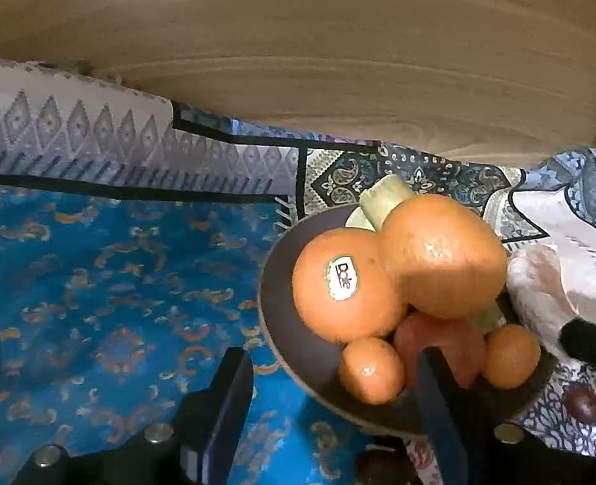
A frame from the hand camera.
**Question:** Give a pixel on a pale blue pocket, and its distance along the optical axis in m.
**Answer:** can't see any pale blue pocket

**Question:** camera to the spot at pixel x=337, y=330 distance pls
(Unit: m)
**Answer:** 0.19 metres

